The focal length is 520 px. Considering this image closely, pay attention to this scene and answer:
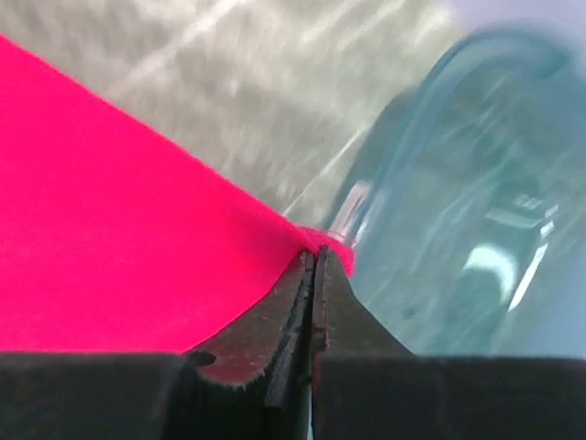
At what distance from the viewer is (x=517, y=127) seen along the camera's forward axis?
375 millimetres

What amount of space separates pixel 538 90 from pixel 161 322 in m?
0.322

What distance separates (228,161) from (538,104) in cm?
24.1

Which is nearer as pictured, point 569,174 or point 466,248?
point 466,248

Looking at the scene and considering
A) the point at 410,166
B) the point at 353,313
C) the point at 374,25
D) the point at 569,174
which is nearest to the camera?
the point at 353,313

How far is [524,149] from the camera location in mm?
382

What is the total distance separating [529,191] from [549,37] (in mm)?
122

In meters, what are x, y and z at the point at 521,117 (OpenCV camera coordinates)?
(0.171, -0.077, 0.373)

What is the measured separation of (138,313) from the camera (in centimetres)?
17.3

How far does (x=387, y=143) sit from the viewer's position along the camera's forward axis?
0.334 meters

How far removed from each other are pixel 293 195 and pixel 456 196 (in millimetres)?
127

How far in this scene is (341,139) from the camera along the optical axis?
1.053 ft

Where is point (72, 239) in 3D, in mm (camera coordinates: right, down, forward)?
(-68, 6, 167)

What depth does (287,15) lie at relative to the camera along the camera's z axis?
29.1 centimetres

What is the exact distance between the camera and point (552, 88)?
13.90 inches

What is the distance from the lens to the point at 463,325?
1.301ft

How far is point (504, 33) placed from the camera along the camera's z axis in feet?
1.122

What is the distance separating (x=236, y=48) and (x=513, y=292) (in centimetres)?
28.8

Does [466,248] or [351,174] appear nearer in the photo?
[351,174]

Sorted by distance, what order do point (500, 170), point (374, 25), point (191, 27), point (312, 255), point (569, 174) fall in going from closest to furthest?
point (312, 255) → point (191, 27) → point (374, 25) → point (500, 170) → point (569, 174)

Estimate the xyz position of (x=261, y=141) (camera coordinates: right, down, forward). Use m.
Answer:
(-0.018, -0.046, 0.302)

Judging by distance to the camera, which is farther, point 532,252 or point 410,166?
point 532,252
